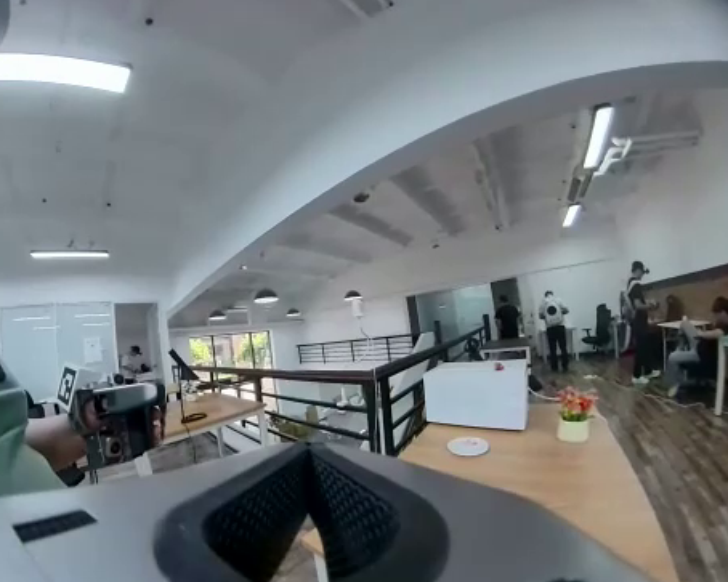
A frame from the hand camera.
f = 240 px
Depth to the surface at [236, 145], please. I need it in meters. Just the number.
2.41
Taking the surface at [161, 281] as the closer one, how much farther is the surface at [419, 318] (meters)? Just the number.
4.72
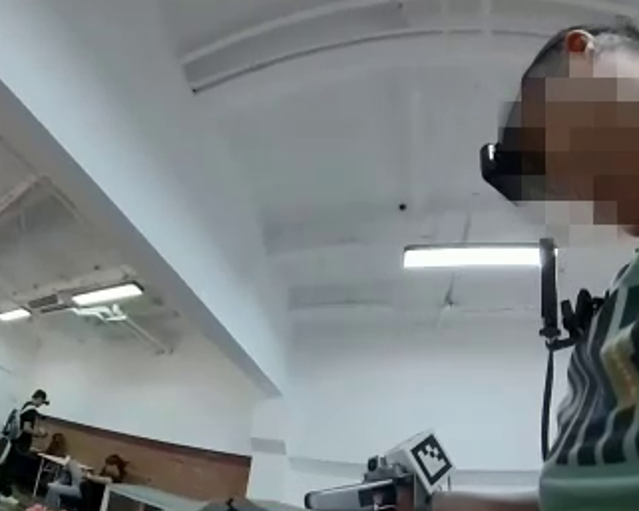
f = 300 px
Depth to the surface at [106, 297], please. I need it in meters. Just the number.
2.84
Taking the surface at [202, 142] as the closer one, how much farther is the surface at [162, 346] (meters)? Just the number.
1.79
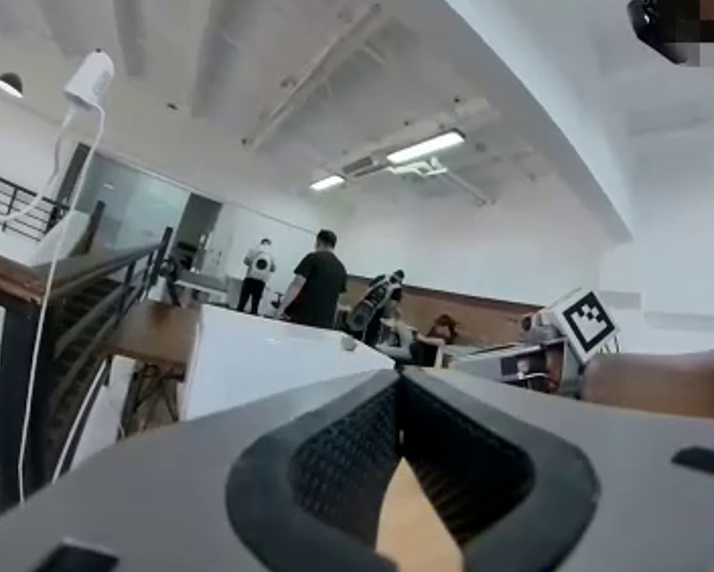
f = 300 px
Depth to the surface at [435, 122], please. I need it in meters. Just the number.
3.25
